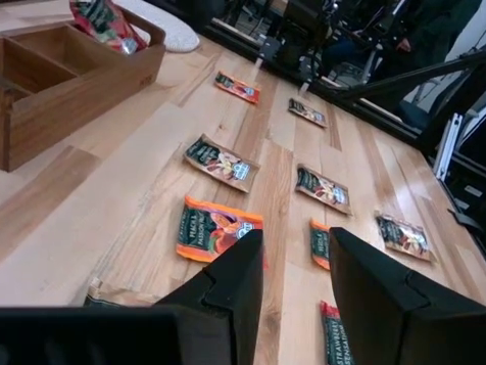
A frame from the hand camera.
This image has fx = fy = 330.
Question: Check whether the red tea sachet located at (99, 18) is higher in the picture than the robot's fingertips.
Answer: yes

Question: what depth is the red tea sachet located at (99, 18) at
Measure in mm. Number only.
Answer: 347

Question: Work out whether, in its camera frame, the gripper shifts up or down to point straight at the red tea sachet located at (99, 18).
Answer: up

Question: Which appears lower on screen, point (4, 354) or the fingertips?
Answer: point (4, 354)

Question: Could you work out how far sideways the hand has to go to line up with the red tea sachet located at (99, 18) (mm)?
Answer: left by 190

